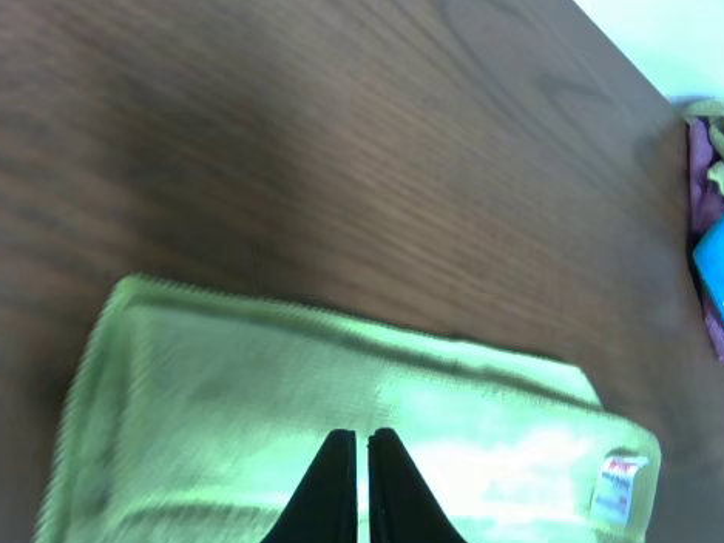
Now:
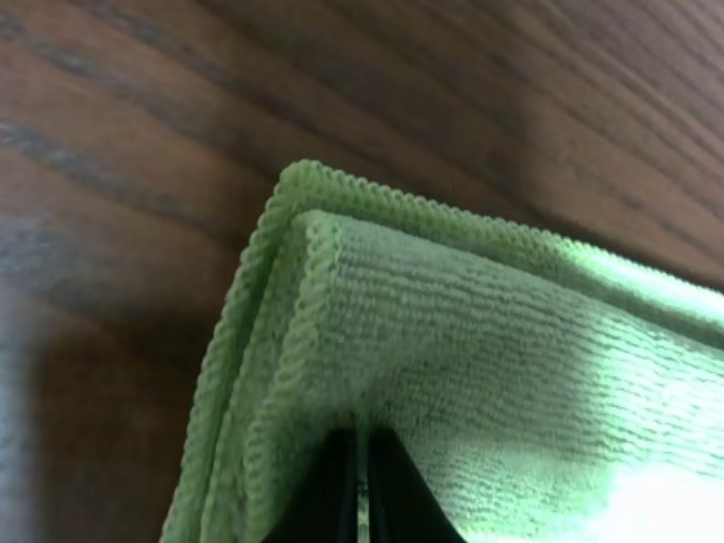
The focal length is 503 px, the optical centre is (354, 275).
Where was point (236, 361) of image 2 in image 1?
[91, 396]
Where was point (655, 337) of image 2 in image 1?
[377, 364]
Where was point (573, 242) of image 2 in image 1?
[312, 311]
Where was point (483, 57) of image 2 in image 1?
[240, 210]
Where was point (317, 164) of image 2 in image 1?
[137, 277]
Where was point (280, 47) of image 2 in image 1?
[110, 215]
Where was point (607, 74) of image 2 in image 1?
[323, 213]
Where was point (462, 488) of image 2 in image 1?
[255, 475]
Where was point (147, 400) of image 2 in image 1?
[30, 428]
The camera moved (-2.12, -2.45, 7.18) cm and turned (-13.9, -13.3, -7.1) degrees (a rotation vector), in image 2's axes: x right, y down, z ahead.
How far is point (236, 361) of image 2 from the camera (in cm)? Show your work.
Same point in image 1: (91, 396)
Lens distortion: small
Corrected for the turn = (91, 396) rotated by (13.9, 13.3, 7.1) degrees = (225, 244)
Parallax in y = 244 - 361 = -117 px
Pixels from centre = 244 - 275 = -31 px
Depth = (focal length × move down - pixels from centre × move ahead) / parallax = (503 × (-2.45) - (-31) × 7.18) / (-117) = (-1232.35 - (-222.58)) / (-117) = -1009.77 / (-117) = 8.6 cm
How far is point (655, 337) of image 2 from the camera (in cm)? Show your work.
Same point in image 1: (377, 364)
Lens distortion: small
Corrected for the turn = (377, 364) rotated by (13.9, 13.3, 7.1) degrees = (493, 251)
Parallax in x = 493 - 655 = -162 px
Pixels from centre = 493 - 354 = 139 px
Depth = (focal length × move right - pixels from centre × move ahead) / parallax = (503 × (-2.12) - 139 × 7.18) / (-162) = (-1066.36 - 998.02) / (-162) = -2064.38 / (-162) = 12.7 cm
